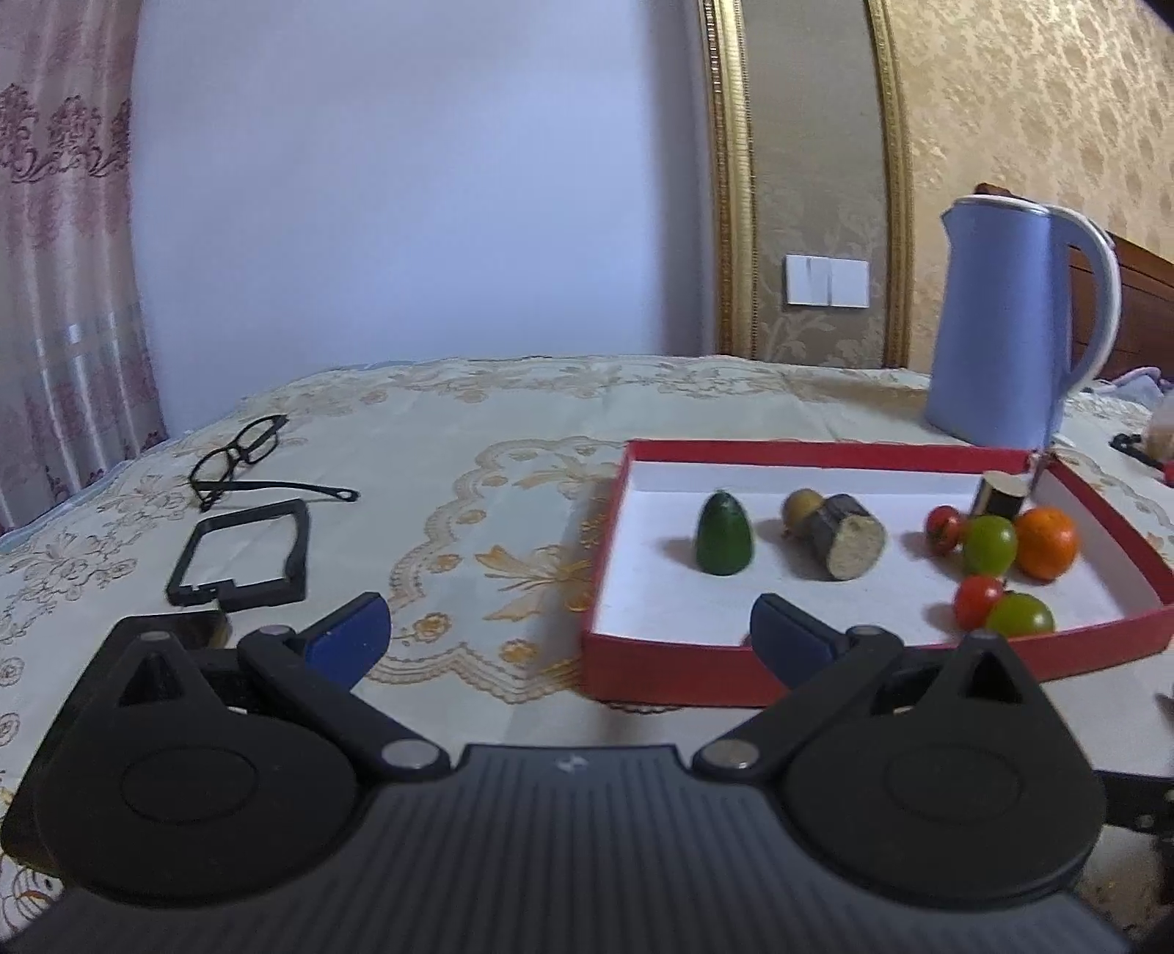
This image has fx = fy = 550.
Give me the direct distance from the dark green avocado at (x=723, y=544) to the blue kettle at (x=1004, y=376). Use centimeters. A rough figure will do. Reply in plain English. The actual distance between the dark green avocado at (x=723, y=544) and the blue kettle at (x=1004, y=376) is close to 35 cm.
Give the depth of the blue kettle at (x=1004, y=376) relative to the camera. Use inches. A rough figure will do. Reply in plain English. The camera sees the blue kettle at (x=1004, y=376) at a depth of 14 in.
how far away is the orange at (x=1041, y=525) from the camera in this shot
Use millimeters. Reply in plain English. The range from the camera to the orange at (x=1041, y=525) is 215 mm.
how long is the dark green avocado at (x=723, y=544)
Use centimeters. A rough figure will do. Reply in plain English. Tip to tip, the dark green avocado at (x=723, y=544) measures about 4 cm.
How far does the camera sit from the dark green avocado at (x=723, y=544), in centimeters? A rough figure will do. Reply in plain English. The dark green avocado at (x=723, y=544) is at a depth of 26 cm.
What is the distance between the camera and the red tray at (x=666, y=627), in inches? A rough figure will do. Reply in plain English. The red tray at (x=666, y=627) appears at a camera distance of 9 in.
